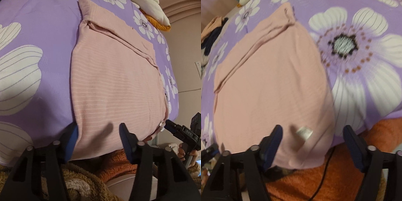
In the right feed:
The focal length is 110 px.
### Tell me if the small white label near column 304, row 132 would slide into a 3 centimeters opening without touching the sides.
yes

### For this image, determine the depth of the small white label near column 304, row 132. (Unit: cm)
The small white label near column 304, row 132 sits about 13.3 centimeters away.

